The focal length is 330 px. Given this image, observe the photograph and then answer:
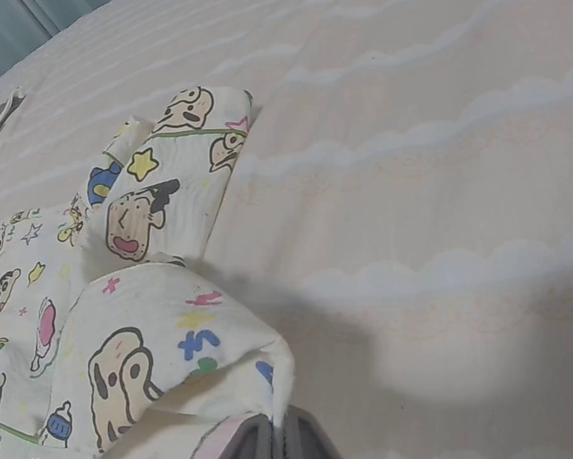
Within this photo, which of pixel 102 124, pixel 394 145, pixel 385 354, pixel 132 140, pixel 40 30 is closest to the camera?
pixel 385 354

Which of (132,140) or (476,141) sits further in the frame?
(132,140)

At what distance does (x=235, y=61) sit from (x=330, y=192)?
0.199 metres

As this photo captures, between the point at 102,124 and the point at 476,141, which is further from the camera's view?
the point at 102,124

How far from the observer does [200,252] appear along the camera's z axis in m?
0.182

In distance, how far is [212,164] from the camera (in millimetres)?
204

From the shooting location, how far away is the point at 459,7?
0.596 feet

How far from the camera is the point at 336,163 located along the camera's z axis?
7.13 inches

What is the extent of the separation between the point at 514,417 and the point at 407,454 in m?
0.040

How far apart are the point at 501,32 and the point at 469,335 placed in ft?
0.538

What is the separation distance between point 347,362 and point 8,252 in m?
0.334

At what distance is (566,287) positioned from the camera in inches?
3.89

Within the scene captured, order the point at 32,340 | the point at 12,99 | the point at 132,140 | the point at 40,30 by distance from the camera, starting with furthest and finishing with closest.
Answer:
the point at 40,30
the point at 12,99
the point at 132,140
the point at 32,340

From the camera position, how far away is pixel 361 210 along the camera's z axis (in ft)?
0.525

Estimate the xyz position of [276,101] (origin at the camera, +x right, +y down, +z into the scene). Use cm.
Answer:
(-0.7, -9.1, 22.7)

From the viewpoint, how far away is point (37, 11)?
1.066m

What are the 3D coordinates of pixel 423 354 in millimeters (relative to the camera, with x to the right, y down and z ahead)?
(53, 47, 116)

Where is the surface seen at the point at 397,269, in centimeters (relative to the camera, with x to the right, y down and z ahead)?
(4.8, 1.7, 13.7)

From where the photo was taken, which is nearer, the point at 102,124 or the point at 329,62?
the point at 329,62

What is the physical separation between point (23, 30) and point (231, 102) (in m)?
1.711

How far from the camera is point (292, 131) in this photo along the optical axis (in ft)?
0.678

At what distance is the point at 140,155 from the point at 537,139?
0.234 meters

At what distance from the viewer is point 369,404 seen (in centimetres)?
11.6
